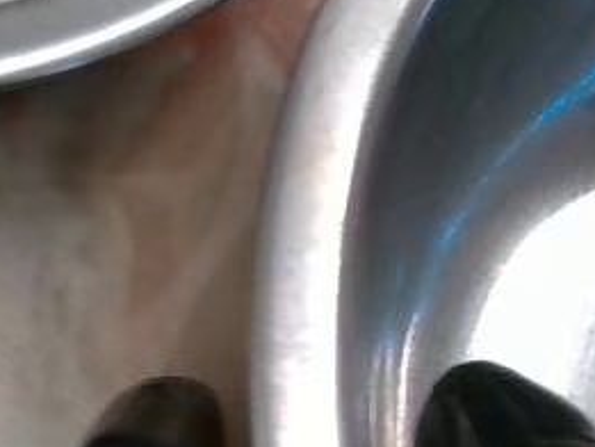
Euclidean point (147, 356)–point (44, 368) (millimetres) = 12
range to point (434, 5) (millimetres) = 95
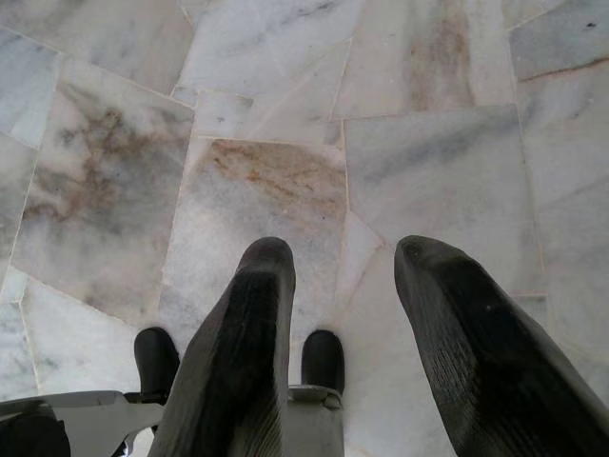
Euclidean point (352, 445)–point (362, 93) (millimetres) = 628
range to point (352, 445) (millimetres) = 635
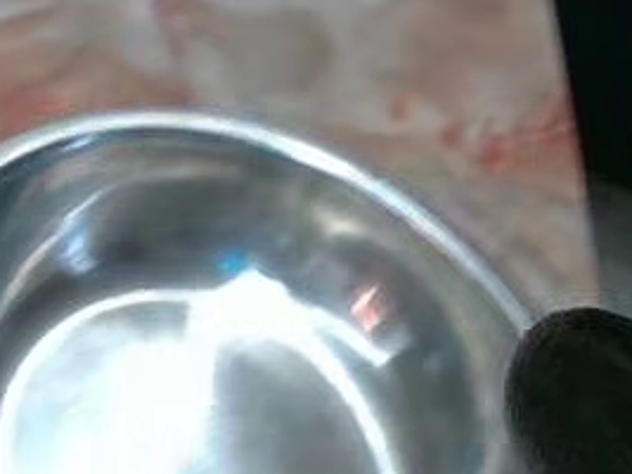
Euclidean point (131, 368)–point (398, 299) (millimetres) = 75
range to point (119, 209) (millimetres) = 254
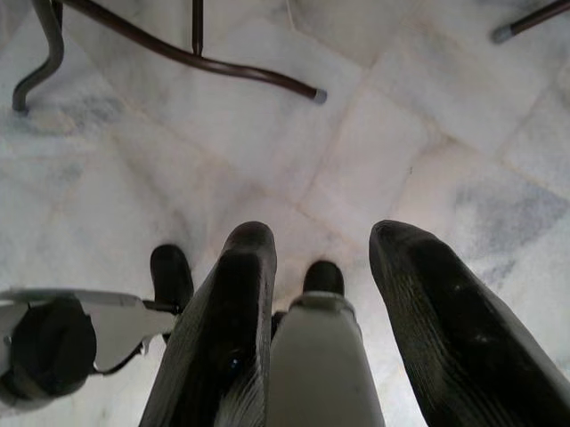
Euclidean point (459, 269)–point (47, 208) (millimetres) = 832
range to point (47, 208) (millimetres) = 725
